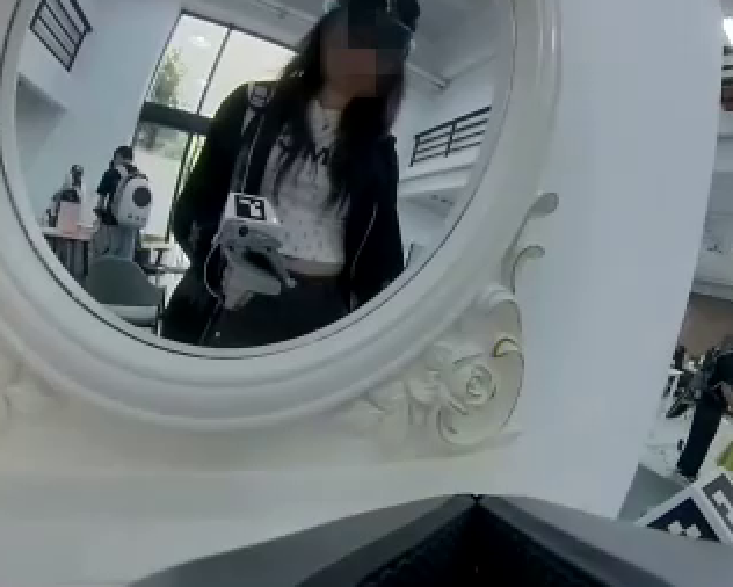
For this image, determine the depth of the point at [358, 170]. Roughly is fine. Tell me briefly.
The depth is 318mm.
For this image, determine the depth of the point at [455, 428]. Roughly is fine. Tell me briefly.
The depth is 352mm.
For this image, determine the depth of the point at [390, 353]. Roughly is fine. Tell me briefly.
The depth is 308mm.
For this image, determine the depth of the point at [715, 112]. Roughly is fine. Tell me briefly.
The depth is 521mm.
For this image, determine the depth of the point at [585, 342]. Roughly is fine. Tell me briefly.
The depth is 423mm.
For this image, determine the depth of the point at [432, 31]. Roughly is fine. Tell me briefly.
The depth is 310mm.
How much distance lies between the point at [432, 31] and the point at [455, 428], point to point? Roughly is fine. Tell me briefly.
Around 416mm.
